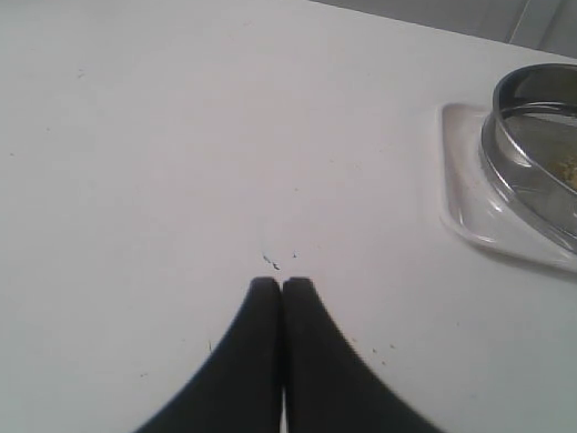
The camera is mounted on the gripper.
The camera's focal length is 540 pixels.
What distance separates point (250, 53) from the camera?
54.5 centimeters
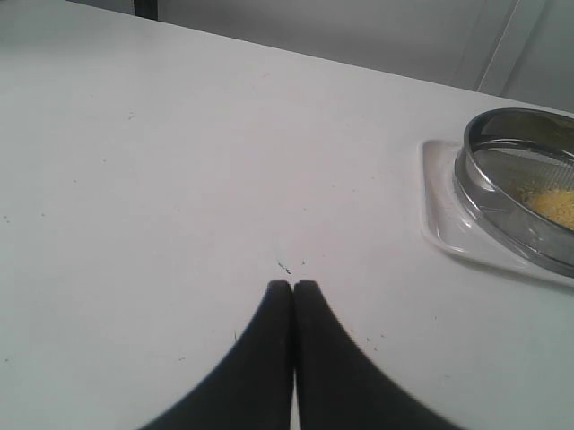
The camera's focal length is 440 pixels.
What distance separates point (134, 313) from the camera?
29.0 centimeters
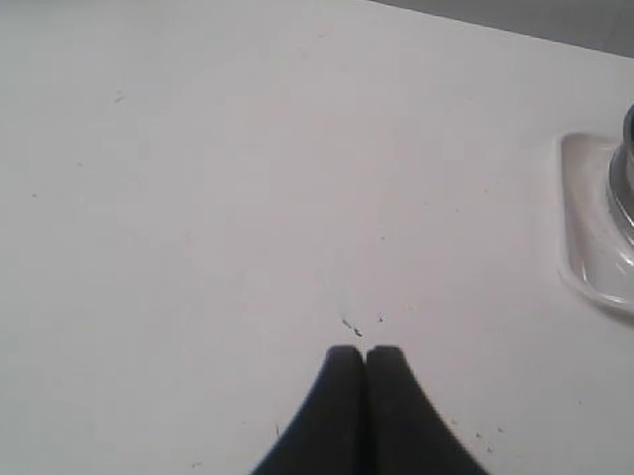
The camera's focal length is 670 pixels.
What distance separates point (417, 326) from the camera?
34.4 centimeters
